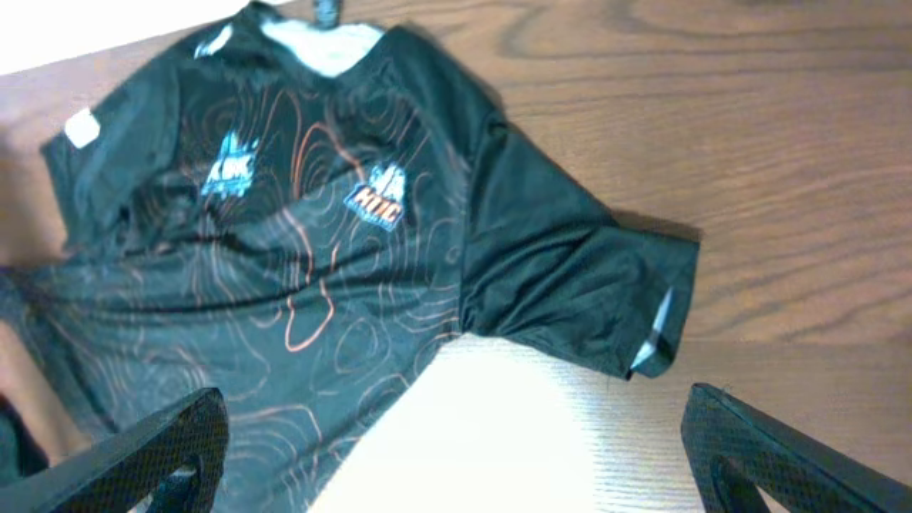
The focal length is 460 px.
In which lateral direction, left or right, does the sleeve at pixel (577, 284) sit relative to the gripper? -> Right.
Left or right of the claw is the fabric at pixel (324, 221)? -> Left.
Report the distance the sleeve at pixel (577, 284) lies ahead of the fingertips along the gripper's heading. (in centimeters) Roughly is fine. -> 27 centimetres.
How far away from the viewer does the fabric at pixel (324, 221) sit, in centimeters? Roughly is fine. -> 47 centimetres.
